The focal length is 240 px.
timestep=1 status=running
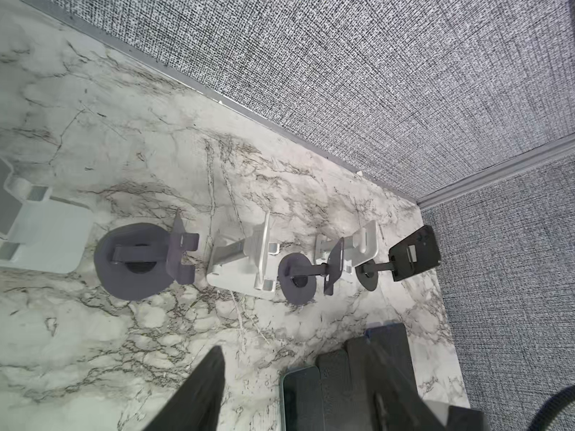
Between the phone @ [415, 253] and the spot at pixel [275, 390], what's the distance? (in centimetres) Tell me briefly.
I get 33.1 cm.
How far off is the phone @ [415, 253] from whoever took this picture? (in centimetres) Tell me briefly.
Somewhere near 45.7 cm.
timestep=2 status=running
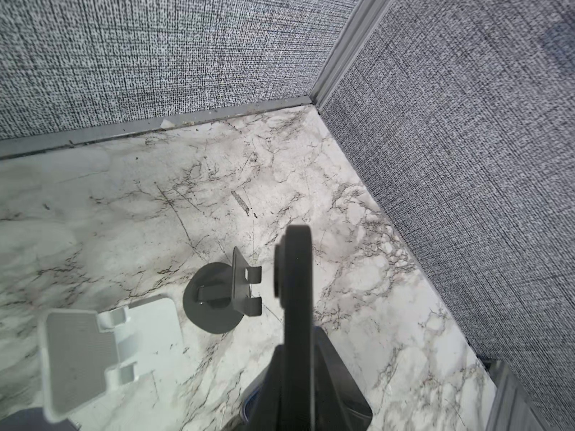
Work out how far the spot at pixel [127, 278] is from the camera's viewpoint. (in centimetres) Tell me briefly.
That's 28.7 cm.
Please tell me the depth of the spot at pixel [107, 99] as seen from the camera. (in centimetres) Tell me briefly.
Estimated at 34.6 cm.
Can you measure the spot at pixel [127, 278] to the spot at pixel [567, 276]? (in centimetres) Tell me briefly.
Looks like 67.5 cm.
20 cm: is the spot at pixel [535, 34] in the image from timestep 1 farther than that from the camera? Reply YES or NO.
YES
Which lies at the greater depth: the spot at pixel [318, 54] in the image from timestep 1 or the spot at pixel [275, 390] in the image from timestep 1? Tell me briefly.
My answer is the spot at pixel [318, 54] in the image from timestep 1.
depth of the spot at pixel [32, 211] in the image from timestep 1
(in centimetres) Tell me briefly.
I'd say 23.9 cm.
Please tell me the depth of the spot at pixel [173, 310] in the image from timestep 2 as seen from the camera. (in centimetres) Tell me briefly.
Around 28.6 cm.
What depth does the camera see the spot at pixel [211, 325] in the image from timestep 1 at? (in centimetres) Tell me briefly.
Around 30.9 cm.
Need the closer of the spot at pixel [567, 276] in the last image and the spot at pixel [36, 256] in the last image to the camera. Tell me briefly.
The spot at pixel [36, 256] in the last image is closer.
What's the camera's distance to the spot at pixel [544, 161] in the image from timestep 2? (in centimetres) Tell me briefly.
Depth: 37.4 cm.
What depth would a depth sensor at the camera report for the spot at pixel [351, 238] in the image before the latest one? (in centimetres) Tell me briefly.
It's 41.8 cm away.
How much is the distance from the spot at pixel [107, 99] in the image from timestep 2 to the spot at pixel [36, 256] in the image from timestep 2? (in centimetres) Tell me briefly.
Straight line: 21.0 cm.
